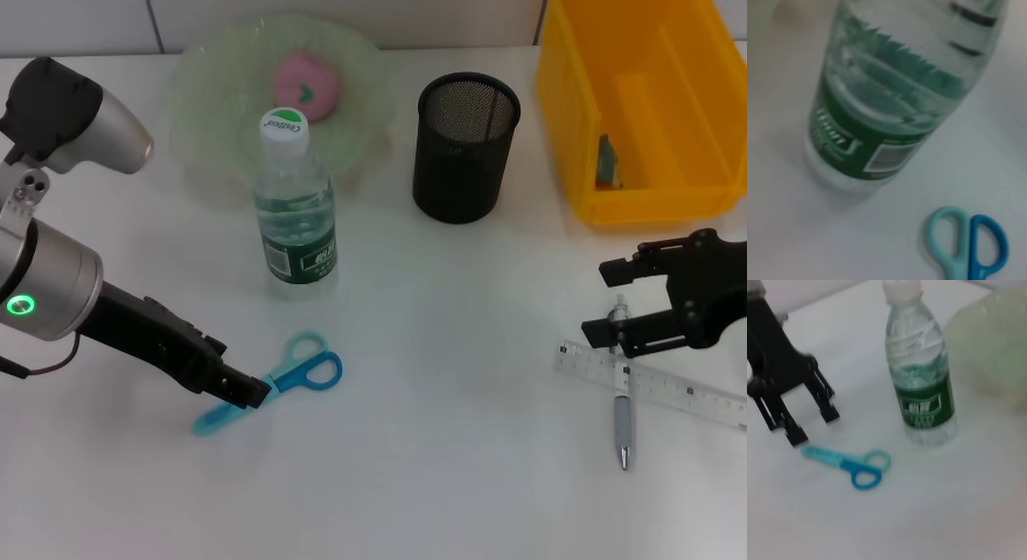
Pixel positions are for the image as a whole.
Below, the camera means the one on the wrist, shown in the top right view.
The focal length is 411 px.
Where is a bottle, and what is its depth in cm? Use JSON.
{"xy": [899, 92], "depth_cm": 14.9}
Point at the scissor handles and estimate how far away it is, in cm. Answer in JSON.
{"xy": [970, 251], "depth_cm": 24.5}
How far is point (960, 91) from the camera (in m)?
0.16
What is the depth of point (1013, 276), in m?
0.25
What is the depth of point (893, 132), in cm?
17.0
